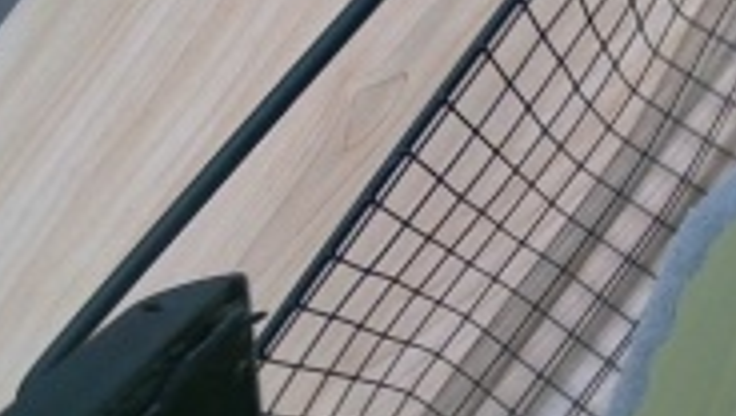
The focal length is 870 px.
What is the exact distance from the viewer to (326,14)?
31.1 cm

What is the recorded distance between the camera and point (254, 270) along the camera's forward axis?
0.956 ft

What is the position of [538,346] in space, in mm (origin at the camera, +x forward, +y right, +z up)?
(229, 46, -37)

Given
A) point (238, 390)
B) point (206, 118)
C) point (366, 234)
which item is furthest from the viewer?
point (206, 118)

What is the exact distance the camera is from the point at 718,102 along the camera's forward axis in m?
0.227

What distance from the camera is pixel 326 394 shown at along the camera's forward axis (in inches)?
10.13

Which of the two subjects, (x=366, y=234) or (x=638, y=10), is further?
(x=366, y=234)

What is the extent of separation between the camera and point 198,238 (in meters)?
0.308

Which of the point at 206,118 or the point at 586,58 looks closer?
the point at 586,58

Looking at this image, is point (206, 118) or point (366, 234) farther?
point (206, 118)

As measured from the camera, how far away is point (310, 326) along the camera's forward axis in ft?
0.881

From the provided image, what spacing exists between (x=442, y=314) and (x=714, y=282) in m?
0.087

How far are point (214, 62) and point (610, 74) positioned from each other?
0.151 m

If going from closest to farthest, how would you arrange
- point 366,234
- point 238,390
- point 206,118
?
point 238,390 < point 366,234 < point 206,118

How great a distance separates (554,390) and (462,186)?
68 millimetres

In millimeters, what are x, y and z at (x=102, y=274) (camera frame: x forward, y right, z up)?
(325, -91, -24)

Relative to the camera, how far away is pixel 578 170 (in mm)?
239

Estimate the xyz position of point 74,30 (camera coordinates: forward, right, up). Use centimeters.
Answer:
(37.6, -11.3, 7.0)

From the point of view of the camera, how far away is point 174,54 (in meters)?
0.343

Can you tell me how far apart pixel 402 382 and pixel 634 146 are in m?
0.093

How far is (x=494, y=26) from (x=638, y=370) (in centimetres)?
8.4

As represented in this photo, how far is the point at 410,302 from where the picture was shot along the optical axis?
246 mm

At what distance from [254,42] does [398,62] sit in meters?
0.062
